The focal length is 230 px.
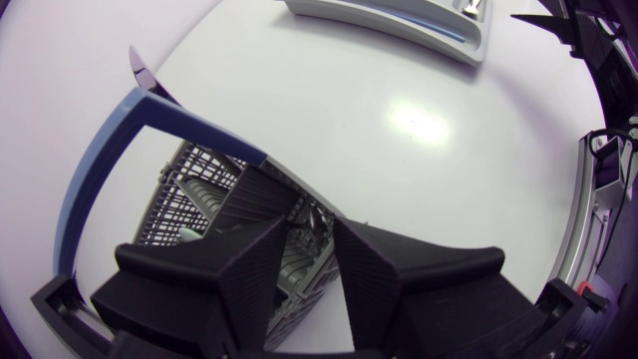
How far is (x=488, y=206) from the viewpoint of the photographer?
0.184m

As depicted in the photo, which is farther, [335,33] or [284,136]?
[335,33]

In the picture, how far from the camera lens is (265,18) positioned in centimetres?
39.1

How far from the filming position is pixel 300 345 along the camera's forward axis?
0.195 metres

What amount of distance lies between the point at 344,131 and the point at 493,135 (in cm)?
18.9

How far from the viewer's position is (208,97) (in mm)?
358

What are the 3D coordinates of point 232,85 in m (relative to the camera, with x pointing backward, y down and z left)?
(-0.347, -0.129, 0.128)

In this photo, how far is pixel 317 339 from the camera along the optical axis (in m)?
0.194

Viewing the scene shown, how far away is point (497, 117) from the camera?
0.206m

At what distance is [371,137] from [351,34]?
0.181 metres

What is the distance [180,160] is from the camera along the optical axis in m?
0.184

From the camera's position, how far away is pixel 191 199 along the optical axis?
0.172 m

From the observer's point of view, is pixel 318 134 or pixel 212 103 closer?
pixel 318 134

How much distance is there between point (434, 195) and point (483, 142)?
3.69 inches

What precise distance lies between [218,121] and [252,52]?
142mm

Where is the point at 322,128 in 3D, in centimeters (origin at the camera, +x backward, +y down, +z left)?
(-27.1, -4.2, -1.6)

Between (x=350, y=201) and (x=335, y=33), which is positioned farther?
(x=335, y=33)

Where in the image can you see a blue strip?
(100, 171)
